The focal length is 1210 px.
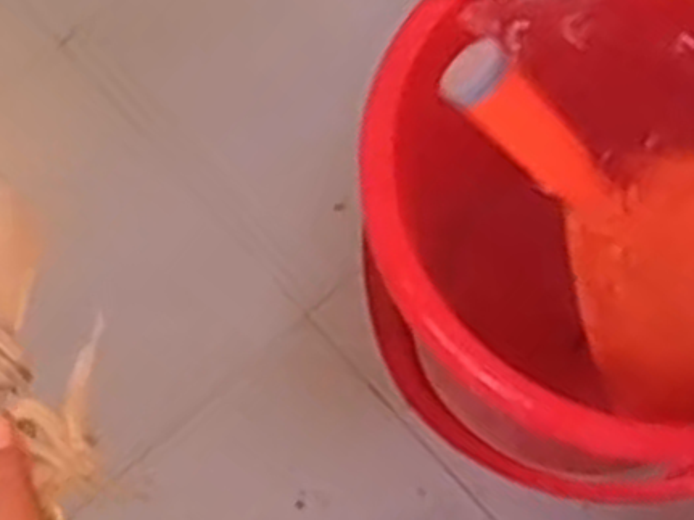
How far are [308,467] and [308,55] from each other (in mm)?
338

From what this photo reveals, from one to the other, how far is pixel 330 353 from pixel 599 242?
301 millimetres

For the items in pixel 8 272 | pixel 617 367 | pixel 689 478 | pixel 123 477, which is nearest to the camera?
pixel 8 272

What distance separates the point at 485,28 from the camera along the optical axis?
0.661 meters

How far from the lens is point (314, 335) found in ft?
3.000

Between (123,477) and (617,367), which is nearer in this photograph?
(617,367)

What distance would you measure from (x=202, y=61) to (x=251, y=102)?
0.184ft

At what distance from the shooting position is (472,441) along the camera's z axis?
68.9 centimetres

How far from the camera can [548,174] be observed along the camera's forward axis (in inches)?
25.91

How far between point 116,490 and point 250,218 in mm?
228

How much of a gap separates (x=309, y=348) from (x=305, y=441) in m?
0.071

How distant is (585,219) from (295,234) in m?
0.322

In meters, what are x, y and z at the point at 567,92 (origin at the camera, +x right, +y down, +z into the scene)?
(0.127, -0.097, 0.698)

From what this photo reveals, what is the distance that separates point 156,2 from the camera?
39.99 inches

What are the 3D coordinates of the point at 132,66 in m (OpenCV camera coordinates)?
(-0.172, -0.156, 0.987)

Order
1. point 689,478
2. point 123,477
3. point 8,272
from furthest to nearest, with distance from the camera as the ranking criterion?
point 123,477 → point 689,478 → point 8,272

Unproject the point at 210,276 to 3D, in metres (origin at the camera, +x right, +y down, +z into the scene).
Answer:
(-0.105, 0.012, 0.936)

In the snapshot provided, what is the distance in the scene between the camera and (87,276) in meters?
0.937

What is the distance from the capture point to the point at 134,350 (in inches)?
36.13

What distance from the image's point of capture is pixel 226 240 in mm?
942

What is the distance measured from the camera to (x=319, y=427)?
35.10 inches

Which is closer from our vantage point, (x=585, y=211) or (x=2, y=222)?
(x=2, y=222)

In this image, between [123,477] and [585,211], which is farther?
[123,477]
